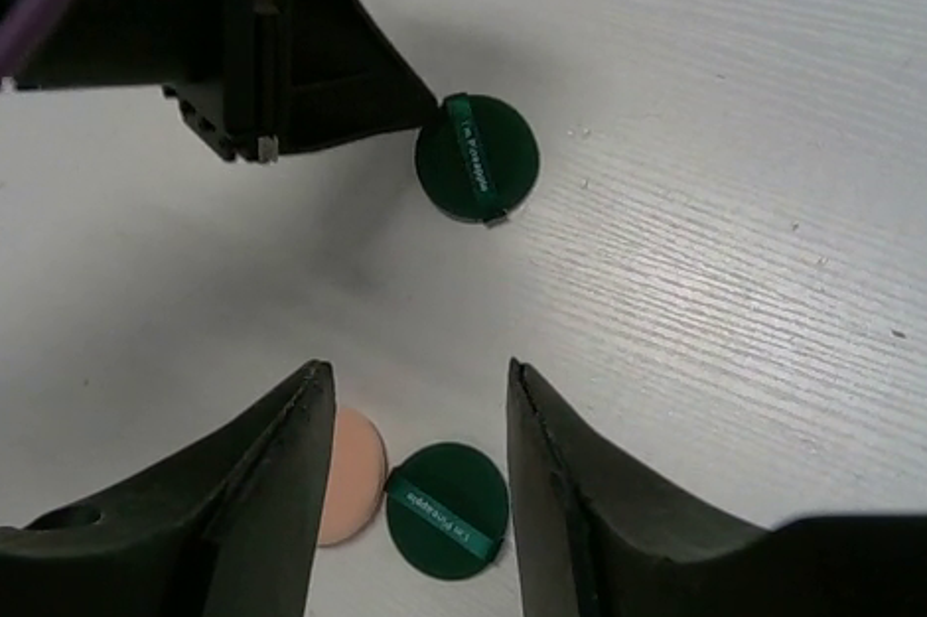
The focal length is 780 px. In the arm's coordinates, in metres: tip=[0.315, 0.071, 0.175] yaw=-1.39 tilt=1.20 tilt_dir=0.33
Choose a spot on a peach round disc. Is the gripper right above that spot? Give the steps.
Peach round disc: at (357, 468)
Where the gripper would land: (584, 451)
Offset right in the image ≈ -0.093 m
Offset up in the image ≈ -0.005 m
Image right, in the arm's axes = (cos(yaw), sin(yaw)) = (cos(-1.39), sin(-1.39)) = (0.180, -0.984)
Image up, in the arm's axes = (-sin(yaw), cos(yaw)) = (0.984, 0.180)
Move = offset right × image right + offset up × image up = -0.093 × (0.180, -0.984) + (-0.005) × (0.984, 0.180) = (-0.022, 0.091) m
Target = tip + move = (0.315, 0.071) + (-0.022, 0.091) = (0.293, 0.162) m
Length of the move = √((-0.022)² + 0.091²) = 0.094 m
Lined up (within 0.02 m)? 0.094 ≥ 0.02, so no
